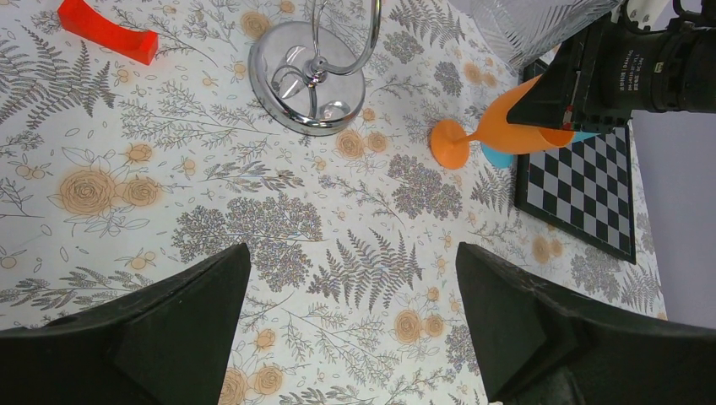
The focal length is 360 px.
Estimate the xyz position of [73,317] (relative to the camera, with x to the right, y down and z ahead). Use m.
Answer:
(-0.062, 0.024, 0.078)

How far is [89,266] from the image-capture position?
312 mm

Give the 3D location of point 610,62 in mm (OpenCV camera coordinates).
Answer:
(202, -116, 289)

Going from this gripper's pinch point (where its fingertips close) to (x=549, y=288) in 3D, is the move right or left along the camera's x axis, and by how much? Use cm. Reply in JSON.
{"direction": "right", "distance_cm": 5.1}

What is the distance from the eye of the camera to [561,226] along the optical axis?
0.599m

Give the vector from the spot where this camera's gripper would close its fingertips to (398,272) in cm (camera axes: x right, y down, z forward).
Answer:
(5.1, 6.5, 30.7)

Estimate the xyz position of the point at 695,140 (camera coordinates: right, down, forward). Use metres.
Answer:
(0.706, -0.139, 0.756)

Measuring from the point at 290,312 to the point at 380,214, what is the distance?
6.40 inches

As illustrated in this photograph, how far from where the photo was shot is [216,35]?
412mm

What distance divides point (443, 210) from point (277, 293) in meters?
0.258

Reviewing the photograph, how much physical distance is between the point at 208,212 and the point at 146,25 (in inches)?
8.23

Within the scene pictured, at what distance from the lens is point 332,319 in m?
0.402

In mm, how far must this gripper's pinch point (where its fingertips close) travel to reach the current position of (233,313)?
51

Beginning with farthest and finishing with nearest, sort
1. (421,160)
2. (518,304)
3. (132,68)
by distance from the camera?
(421,160), (132,68), (518,304)

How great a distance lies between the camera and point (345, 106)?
0.451 meters

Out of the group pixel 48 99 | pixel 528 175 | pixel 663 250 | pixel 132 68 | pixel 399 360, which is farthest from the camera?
pixel 663 250

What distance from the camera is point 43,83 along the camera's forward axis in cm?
32.6

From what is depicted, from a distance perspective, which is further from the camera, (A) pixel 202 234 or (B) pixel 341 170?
(B) pixel 341 170

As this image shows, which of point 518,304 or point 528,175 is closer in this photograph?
point 518,304

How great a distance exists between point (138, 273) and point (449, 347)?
1.202ft

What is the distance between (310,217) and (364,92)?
0.591ft

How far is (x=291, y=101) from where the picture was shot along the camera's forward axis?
1.362 ft

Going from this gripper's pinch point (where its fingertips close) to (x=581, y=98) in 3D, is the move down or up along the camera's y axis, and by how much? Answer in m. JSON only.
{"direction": "up", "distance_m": 0.109}

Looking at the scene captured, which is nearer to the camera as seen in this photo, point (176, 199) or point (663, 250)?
point (176, 199)

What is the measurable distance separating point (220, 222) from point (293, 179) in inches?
3.69

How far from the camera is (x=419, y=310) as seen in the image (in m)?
0.457

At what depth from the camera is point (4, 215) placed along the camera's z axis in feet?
0.964
